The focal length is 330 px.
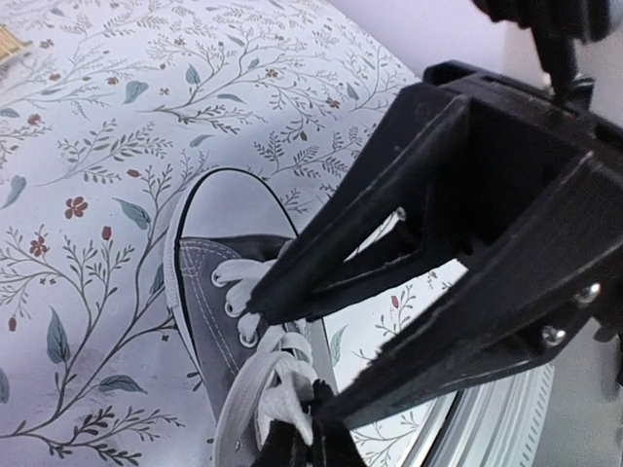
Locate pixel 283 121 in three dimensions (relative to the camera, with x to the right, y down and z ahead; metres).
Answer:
(-0.023, -0.101, 0.299)

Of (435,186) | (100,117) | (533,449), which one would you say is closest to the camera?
(435,186)

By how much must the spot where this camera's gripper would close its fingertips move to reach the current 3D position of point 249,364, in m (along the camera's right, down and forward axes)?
(-0.024, 0.001, 0.028)

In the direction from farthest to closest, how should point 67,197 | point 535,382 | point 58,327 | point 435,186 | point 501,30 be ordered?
point 501,30, point 535,382, point 67,197, point 58,327, point 435,186

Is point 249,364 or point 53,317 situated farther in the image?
point 53,317

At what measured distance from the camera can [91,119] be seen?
8.24 inches

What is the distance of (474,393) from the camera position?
249 millimetres

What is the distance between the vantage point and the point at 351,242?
0.087 meters

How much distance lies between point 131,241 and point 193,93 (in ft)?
0.494

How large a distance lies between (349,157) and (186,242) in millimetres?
199

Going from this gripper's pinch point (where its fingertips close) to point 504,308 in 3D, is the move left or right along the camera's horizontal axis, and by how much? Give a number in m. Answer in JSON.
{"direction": "right", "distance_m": 0.034}

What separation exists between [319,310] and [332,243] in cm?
2.8

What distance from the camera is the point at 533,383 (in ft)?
0.935

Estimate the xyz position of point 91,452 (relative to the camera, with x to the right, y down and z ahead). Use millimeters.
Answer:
(-113, 116, 120)

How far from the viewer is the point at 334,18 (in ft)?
1.609

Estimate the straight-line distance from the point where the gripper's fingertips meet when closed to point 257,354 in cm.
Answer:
3.8

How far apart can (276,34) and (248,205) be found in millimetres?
308

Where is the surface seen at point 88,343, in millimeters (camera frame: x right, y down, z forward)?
(-121, 63, 147)

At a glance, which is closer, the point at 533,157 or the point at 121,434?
the point at 533,157

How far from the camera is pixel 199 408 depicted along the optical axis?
159 millimetres

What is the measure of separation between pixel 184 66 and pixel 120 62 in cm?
6.3

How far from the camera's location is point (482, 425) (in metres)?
0.233

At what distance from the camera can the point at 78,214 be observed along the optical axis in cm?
17.6

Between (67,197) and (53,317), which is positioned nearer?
(53,317)

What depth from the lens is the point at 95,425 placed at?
12.8cm

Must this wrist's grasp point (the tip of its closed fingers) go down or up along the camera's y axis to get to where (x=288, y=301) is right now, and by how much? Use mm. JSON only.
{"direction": "up", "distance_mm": 32}
